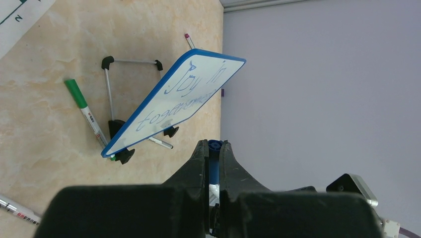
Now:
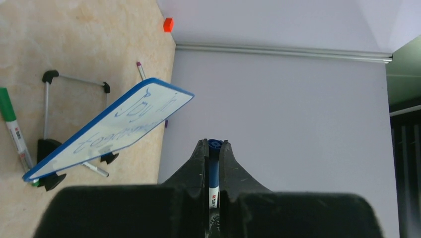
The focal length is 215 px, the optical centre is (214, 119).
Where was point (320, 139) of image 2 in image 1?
[408, 93]
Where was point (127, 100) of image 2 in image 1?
[173, 77]
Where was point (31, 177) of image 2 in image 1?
[107, 153]
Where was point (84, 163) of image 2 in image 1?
[150, 138]
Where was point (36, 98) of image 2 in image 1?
[100, 85]
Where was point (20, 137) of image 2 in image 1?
[93, 120]
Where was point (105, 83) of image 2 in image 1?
[156, 61]
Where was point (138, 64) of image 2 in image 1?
[186, 36]
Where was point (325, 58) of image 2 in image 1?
out of view
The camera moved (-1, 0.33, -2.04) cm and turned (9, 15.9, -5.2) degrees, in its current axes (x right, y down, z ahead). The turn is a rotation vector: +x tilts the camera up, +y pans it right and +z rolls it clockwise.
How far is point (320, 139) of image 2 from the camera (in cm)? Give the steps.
Match in image 1: (408, 93)
Lens distortion: small
With the camera's turn undone = (408, 93) rotated by (-9, -15.9, 5.2) degrees = (319, 141)
Shift in y = 141 - 139 = 2 px, too small to triangulate
Estimated depth ≈ 89.5 cm
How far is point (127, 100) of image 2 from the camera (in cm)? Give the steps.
Match in image 1: (173, 77)
Lens distortion: small
With the camera's turn undone = (173, 77) rotated by (-9, -15.9, 5.2) degrees = (110, 102)
Shift in x = 110 - 127 = -17 px
Pixels from centre = 110 - 214 = -104 px
Depth = (focal length * move right - pixels from centre * move ahead) / shift = (215 * (-1) - (-104) * (-2.04)) / (-17) = (-215 - 212.16) / (-17) = -427.16 / (-17) = 25.1 cm
